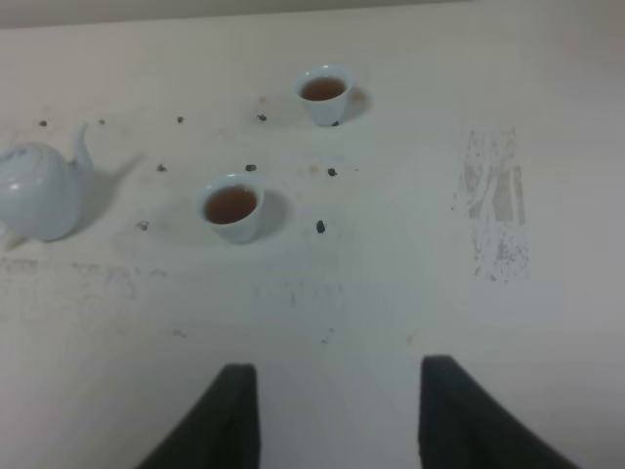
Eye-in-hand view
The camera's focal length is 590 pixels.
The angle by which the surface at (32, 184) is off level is 83°.
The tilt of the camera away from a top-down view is 42°.
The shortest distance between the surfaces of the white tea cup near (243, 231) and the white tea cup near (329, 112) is 108 millimetres.
